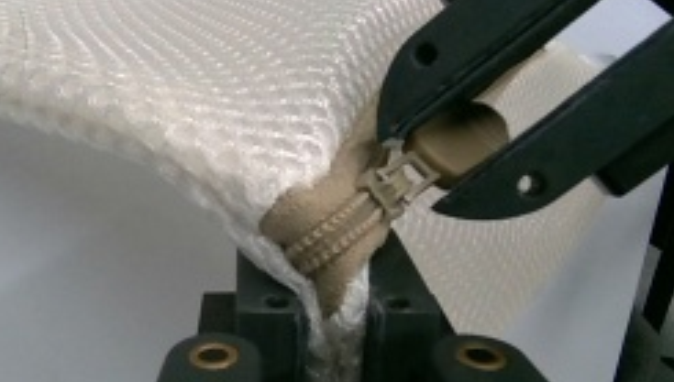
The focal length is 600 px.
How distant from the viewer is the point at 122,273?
14.0 centimetres

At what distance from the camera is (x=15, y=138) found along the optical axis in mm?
148

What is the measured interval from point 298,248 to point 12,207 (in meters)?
0.094

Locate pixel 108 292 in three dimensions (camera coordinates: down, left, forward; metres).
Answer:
(0.024, 0.054, 0.135)

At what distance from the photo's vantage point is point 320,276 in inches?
3.04

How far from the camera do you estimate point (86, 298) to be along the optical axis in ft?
0.429

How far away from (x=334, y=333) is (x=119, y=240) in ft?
0.285

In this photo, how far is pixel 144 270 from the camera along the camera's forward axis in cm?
14.3

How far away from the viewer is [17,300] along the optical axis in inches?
4.81

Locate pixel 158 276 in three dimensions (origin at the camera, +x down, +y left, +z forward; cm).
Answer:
(2.1, 4.5, 14.4)

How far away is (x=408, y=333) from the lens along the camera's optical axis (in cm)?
7.1

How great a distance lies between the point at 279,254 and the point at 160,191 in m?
0.094

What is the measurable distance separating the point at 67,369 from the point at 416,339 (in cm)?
8.5

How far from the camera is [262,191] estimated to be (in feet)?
0.251

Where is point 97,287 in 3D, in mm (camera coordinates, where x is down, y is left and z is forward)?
(23, 56, 134)

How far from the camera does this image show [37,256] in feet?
0.428
